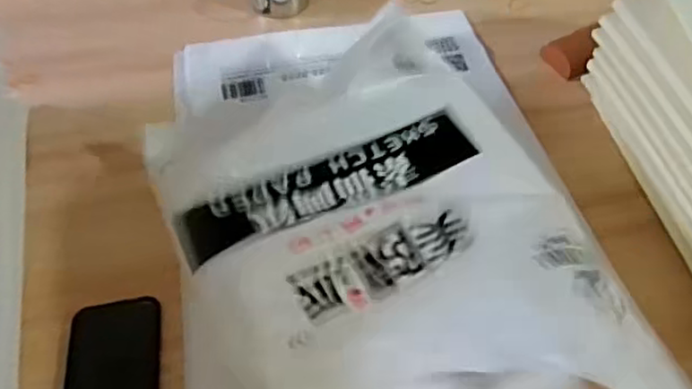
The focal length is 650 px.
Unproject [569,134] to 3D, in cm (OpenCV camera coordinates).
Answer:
(28.2, -7.4, 79.2)

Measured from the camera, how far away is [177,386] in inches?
25.07

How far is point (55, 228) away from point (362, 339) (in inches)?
16.80

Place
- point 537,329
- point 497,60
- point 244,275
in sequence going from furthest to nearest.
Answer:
1. point 497,60
2. point 244,275
3. point 537,329

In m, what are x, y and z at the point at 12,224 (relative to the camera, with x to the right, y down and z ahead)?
(-0.317, 0.025, 0.693)

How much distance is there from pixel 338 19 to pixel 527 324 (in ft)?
2.259

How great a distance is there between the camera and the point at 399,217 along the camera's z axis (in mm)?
554

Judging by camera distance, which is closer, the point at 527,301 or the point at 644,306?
the point at 527,301

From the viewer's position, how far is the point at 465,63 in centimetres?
87.5

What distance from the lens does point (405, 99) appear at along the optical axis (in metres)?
0.661

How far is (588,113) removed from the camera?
0.780 meters

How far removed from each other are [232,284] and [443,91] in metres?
0.279

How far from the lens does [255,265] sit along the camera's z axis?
548 mm

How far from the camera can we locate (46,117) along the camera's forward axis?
83.0 centimetres

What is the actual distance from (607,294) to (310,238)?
241mm

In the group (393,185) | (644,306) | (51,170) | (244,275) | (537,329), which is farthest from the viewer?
(51,170)

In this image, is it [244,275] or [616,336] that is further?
[244,275]

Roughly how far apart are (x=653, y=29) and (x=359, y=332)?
48.3 cm

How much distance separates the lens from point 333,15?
99.8cm

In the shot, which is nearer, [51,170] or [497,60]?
[51,170]

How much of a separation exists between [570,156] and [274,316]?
45.4 centimetres

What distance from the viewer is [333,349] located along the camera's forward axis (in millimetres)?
469

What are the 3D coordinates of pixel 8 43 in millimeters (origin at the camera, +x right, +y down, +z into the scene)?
(-456, -211, 959)
